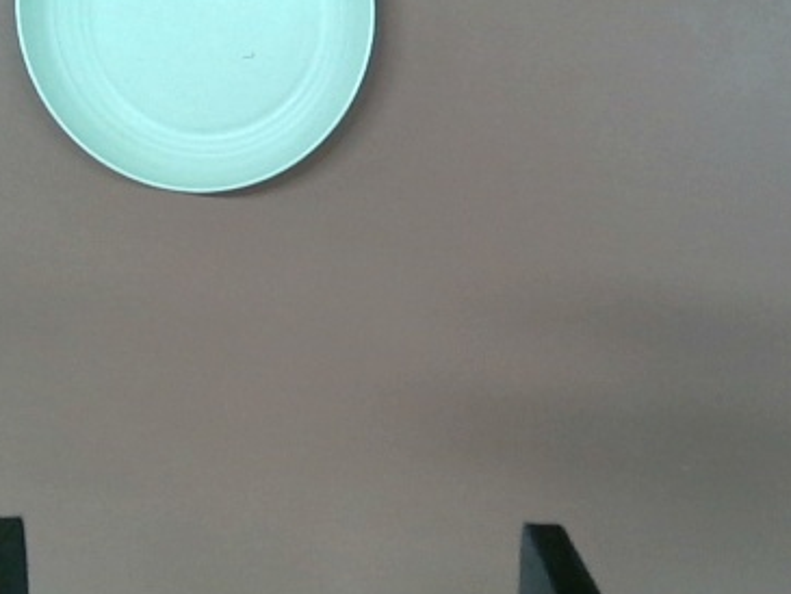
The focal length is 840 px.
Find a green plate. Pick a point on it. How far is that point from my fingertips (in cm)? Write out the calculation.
Where the fingertips would meet: pixel (281, 540), depth ≈ 16.4 cm
Green plate: pixel (196, 5), depth ≈ 54.7 cm
Forward = object depth - fingertip depth = 54.7 - 16.4 = 38.3 cm
Right of the fingertips ≈ -8.1 cm
Down from the fingertips ≈ -21.0 cm
Distance = √(forward² + right² + down²) = √(38.3² + (-8.1)² + (-21.0)²) = 44.4 cm
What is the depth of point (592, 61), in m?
0.546
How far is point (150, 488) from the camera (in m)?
0.622
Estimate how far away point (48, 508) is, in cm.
62.9
